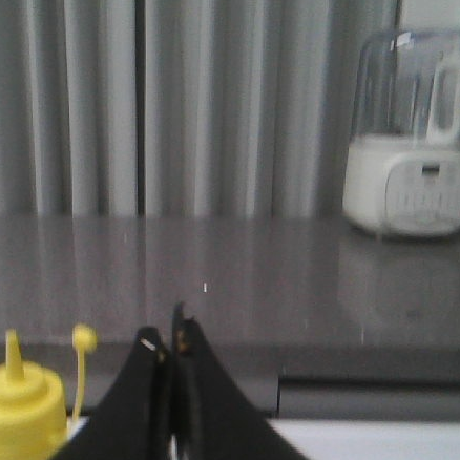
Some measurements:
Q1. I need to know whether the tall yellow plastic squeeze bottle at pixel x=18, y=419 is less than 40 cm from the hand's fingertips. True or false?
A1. true

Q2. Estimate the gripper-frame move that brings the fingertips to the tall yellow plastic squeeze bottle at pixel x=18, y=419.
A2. left: 9.1 cm, then down: 15.2 cm, then forward: 15.7 cm

